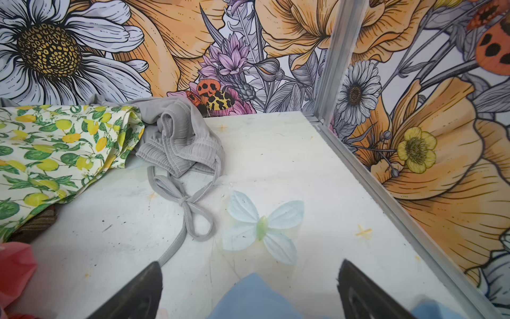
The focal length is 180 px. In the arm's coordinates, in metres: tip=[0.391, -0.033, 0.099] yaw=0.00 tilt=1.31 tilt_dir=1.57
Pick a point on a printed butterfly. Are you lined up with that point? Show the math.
Printed butterfly: pixel (262, 226)
Going straight down, the gripper lands at: (248, 316)
Offset right in the picture ≈ 0.018 m
Offset up in the picture ≈ 0.084 m
Picture right, in the arm's axes = (cos(yaw), sin(yaw)) = (cos(0.00), sin(0.00)) = (1.000, 0.000)
Picture up, in the arm's axes = (-sin(yaw), cos(yaw)) = (0.000, 1.000)
Move = offset right × picture right + offset up × picture up = 0.018 × (1.000, 0.000) + 0.084 × (0.000, 1.000) = (0.018, 0.084) m
Goal = tip + move = (0.391, -0.033) + (0.018, 0.084) = (0.409, 0.051) m
Length of the move = √(0.018² + 0.084²) = 0.086 m
Lined up (within 0.02 m)? 0.086 ≥ 0.02, so no
